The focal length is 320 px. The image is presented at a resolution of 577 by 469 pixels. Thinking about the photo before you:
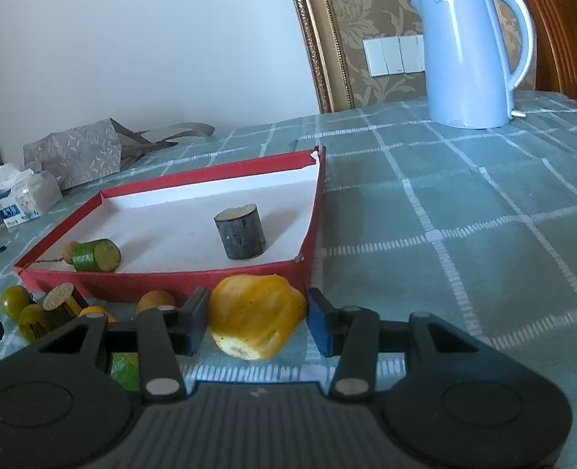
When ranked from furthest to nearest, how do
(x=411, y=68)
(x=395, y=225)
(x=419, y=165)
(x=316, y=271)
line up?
(x=411, y=68), (x=419, y=165), (x=395, y=225), (x=316, y=271)

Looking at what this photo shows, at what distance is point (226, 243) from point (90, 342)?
0.186 metres

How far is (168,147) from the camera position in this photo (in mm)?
698

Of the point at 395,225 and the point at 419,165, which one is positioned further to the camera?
the point at 419,165

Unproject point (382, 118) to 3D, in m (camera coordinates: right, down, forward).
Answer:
(0.170, -0.203, 0.532)

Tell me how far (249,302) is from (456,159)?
32.1 cm

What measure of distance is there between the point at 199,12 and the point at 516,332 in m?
0.895

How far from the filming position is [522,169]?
28.2 cm

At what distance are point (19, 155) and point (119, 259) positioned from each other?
1126 millimetres

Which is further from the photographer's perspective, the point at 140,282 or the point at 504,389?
the point at 140,282

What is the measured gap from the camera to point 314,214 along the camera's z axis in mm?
233

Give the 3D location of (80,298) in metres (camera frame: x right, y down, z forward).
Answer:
(-0.158, 0.052, 0.208)

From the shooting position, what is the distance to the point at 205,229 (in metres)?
0.308

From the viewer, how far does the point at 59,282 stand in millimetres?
239

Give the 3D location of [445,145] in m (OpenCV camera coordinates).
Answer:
(0.210, -0.113, 0.381)

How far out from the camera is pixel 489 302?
0.164m

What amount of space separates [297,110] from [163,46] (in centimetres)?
41.2

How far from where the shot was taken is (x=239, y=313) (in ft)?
0.400

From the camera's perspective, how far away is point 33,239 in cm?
40.3

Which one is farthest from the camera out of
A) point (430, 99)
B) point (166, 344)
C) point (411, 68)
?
point (411, 68)

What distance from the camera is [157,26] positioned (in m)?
0.688

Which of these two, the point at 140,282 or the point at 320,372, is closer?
the point at 320,372

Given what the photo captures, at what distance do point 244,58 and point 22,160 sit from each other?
0.951m
